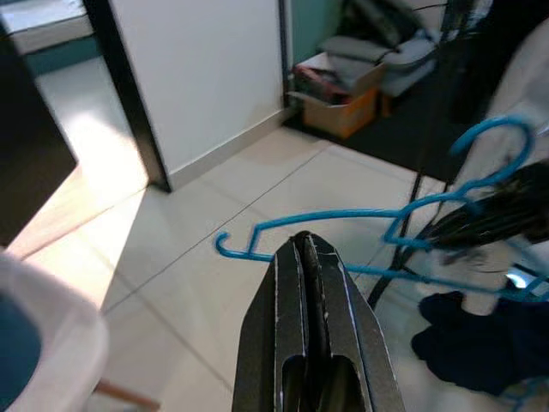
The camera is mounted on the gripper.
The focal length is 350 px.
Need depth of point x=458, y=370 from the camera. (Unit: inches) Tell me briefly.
Point x=458, y=370 has a depth from the camera of 34.0 in.
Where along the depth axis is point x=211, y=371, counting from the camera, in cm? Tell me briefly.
From the lens, point x=211, y=371 is about 91.3 cm away.
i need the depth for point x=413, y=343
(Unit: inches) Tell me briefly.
The distance from the camera to point x=413, y=343 is 37.1 in.
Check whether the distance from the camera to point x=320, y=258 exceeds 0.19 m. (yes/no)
No
